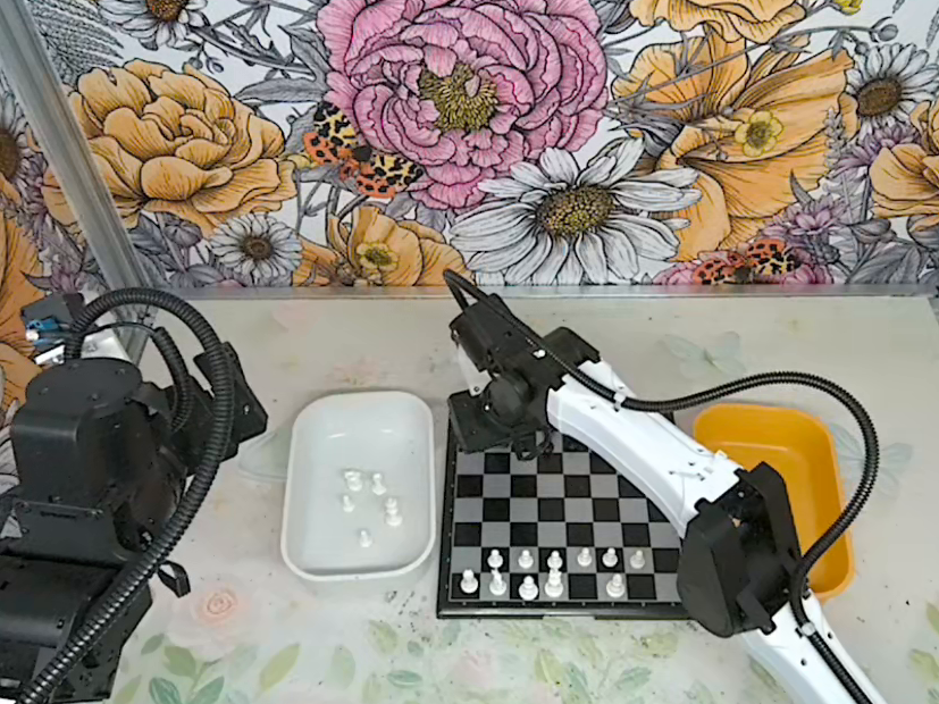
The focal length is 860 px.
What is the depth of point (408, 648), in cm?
90.4
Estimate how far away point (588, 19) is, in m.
0.984
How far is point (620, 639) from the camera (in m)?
0.916
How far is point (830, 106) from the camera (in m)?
1.066
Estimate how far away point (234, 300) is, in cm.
128.2
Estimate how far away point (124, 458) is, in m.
0.461
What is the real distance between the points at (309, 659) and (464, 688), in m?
0.164
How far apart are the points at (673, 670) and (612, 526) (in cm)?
17.0
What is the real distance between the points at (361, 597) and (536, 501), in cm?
22.4
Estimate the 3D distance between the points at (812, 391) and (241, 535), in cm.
65.8
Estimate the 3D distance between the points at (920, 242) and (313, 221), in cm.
86.3
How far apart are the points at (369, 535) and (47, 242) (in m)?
0.543
